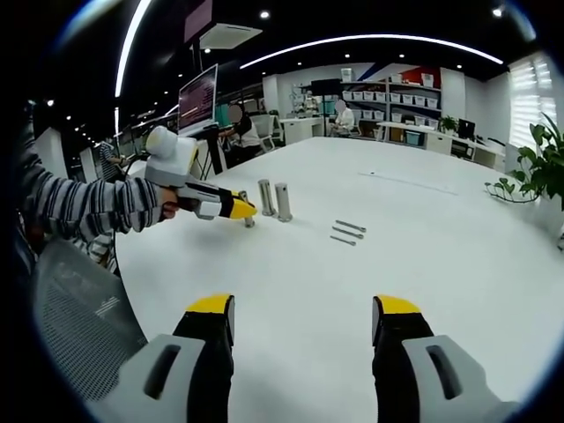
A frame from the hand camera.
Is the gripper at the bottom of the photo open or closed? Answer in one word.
Open
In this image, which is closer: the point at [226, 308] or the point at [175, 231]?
point at [226, 308]
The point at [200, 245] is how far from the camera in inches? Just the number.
11.0
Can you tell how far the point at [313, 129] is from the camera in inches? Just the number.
146.2
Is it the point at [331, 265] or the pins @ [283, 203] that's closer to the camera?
point at [331, 265]
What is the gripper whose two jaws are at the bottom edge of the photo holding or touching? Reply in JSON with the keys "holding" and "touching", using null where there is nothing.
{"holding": null, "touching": null}
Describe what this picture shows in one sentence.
A wide-angle view over a large white table in an office-like room, where a person in a striped sleeve uses a hand-held gripper with yellow tips near some upright metal cylinders, with a few small metal rods lying nearby and another gripper's yellow-topped jaws in the foreground.
